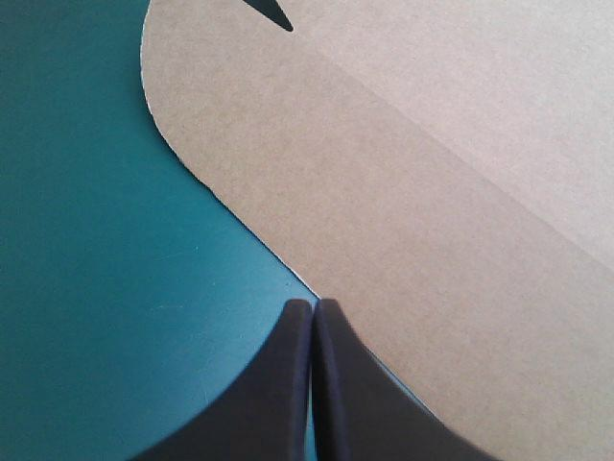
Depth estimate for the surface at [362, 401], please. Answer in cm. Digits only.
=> 7.5
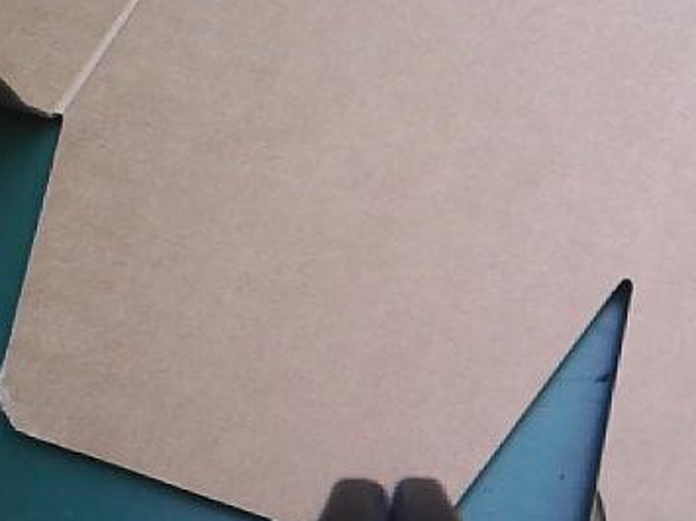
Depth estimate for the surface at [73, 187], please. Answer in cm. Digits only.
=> 28.9
